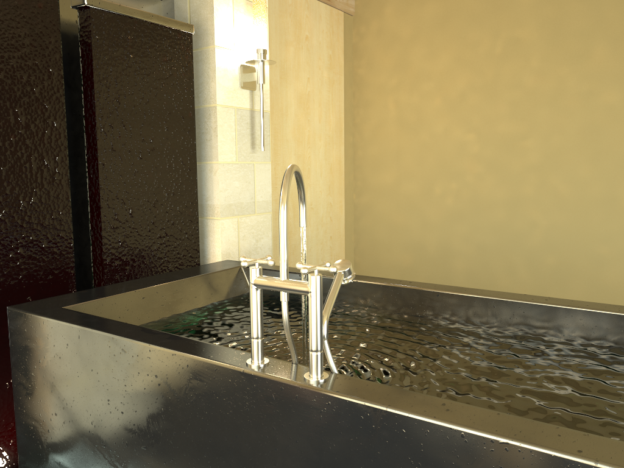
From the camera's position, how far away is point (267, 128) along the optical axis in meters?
3.29

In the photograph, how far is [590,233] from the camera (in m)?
3.83

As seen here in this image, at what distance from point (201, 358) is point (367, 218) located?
11.9ft

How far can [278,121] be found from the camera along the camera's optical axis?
12.8ft

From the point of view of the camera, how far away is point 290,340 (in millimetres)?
1218

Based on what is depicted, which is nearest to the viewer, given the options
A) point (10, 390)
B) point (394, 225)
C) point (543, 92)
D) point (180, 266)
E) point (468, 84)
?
point (10, 390)

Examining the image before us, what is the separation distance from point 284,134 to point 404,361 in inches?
105

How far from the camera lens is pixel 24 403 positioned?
1.80 m

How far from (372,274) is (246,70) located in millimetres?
2387

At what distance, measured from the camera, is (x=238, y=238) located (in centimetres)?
312

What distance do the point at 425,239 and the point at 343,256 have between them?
731mm

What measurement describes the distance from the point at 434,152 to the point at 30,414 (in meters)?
3.48

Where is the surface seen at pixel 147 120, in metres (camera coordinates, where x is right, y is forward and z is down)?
(-0.78, 2.57, -0.50)

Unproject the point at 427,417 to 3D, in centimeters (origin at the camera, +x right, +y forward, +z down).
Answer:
(21, 97, 35)

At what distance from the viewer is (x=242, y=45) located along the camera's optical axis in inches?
121

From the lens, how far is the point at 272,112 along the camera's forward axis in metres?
3.84

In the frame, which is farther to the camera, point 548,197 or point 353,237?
point 353,237

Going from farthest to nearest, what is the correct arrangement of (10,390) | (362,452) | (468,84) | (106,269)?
(468,84)
(106,269)
(10,390)
(362,452)

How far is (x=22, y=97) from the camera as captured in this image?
6.84ft

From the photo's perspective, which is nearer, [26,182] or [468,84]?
[26,182]

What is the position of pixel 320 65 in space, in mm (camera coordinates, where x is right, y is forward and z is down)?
(66, 4310, -1278)

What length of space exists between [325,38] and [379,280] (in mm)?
2796

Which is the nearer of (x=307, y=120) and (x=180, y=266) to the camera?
(x=180, y=266)
